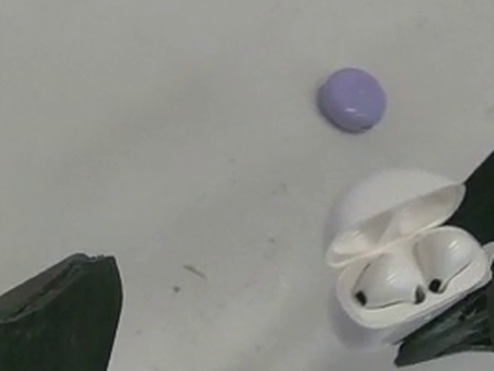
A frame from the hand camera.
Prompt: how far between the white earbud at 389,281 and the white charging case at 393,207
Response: Straight-line distance, the white earbud at 389,281 to the white charging case at 393,207: 2.0 cm.

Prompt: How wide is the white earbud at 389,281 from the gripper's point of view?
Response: The real width of the white earbud at 389,281 is roughly 1.8 cm.

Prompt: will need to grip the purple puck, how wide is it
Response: To fit around the purple puck, the fingers should spread 4.7 cm.

